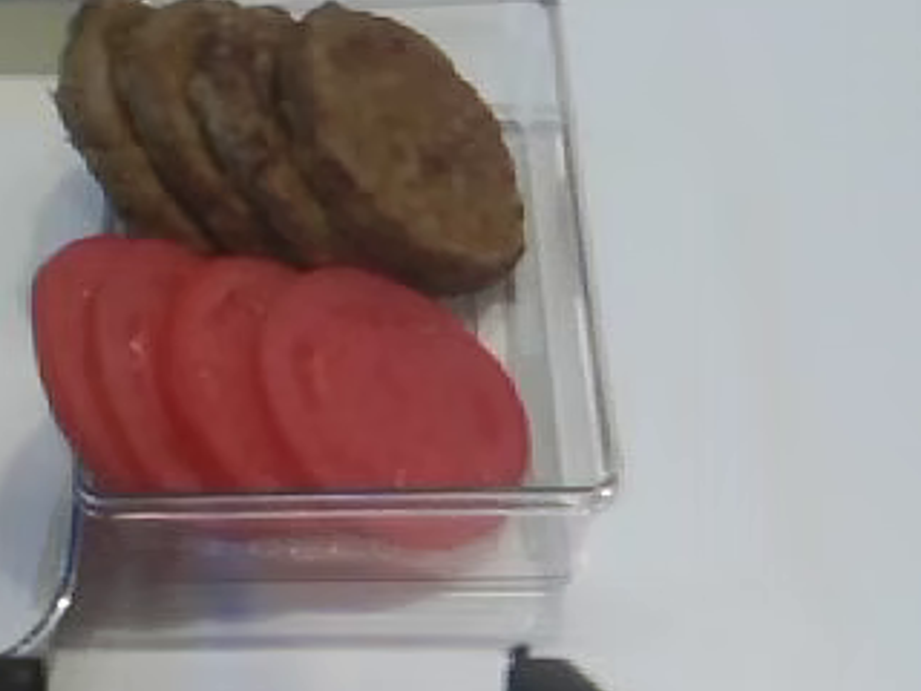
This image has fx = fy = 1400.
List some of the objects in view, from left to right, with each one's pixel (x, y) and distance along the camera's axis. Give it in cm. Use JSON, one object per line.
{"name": "red tomato slice", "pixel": [64, 286], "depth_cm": 35.1}
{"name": "red tomato slice", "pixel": [130, 306], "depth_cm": 35.8}
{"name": "red tomato slice", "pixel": [211, 381], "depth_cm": 35.6}
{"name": "brown burger patty", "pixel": [231, 84], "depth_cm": 38.3}
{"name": "red tomato slice", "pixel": [369, 381], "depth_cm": 37.5}
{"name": "brown burger patty", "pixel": [404, 156], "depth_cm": 40.5}

